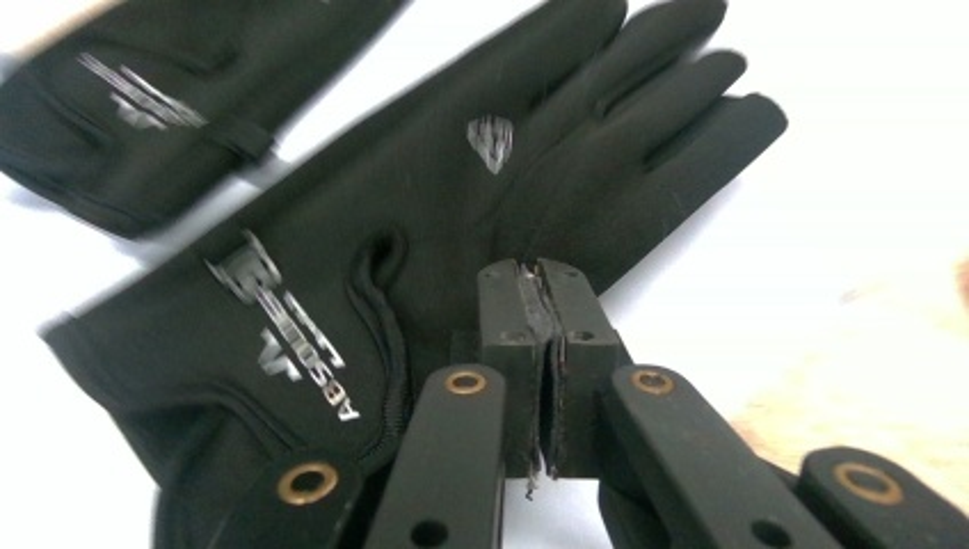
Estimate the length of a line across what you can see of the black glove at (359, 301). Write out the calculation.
Physical span ≈ 20.7 cm
Endpoints: (137, 450), (733, 54)
Span in pixels = sqrt((733 - 137)^2 + (450 - 54)^2) = 716 px
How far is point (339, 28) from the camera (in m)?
0.191
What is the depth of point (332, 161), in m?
0.155
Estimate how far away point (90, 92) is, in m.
0.175
